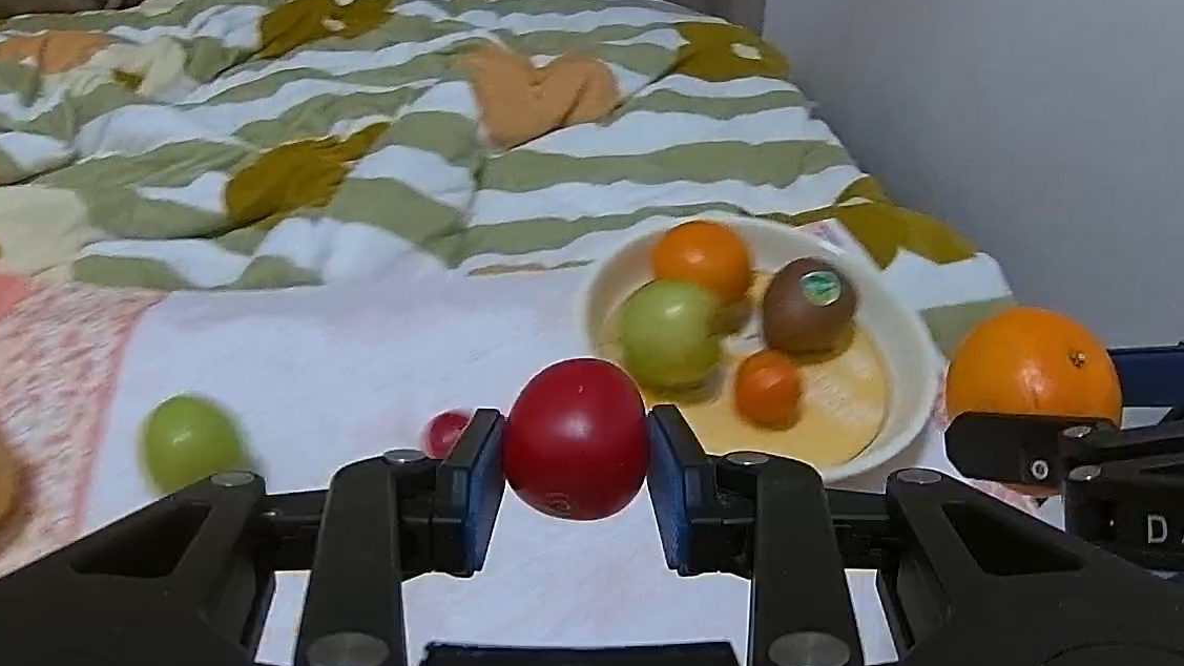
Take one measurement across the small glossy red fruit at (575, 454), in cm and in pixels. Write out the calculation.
Actual size ≈ 3.1 cm
Endpoints: (575, 359), (575, 518)
Apparent size = 518 - 359 = 159 px
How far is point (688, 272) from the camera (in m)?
0.431
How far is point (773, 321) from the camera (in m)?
0.426
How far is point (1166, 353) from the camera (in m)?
0.188
